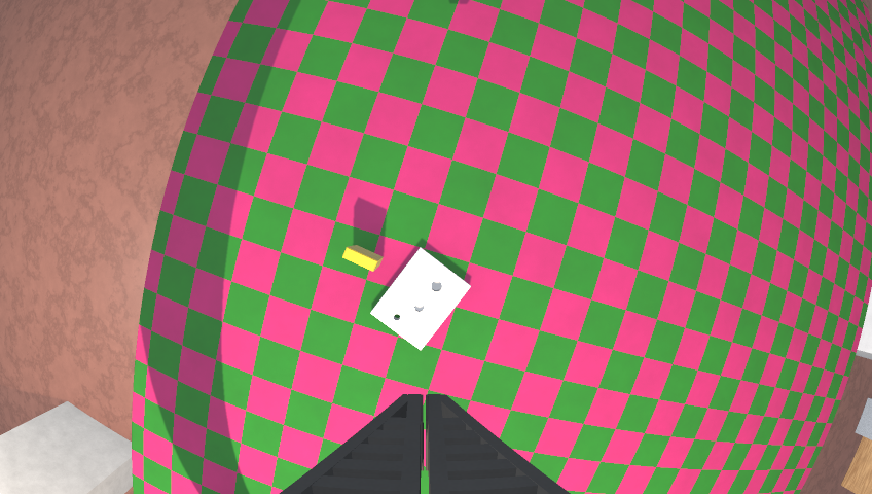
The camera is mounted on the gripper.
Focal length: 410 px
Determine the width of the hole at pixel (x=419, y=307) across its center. 9 mm
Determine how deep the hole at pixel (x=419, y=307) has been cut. 5 mm
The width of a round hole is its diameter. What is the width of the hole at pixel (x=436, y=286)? 11 mm
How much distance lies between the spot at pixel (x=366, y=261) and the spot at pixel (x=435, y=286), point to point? 90 mm
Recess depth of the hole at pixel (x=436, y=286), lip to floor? 11 mm
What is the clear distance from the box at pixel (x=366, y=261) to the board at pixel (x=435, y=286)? 21 mm
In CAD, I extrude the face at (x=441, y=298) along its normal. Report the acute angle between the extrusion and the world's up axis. 0 degrees
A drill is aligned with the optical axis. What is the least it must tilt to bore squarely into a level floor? 3 degrees
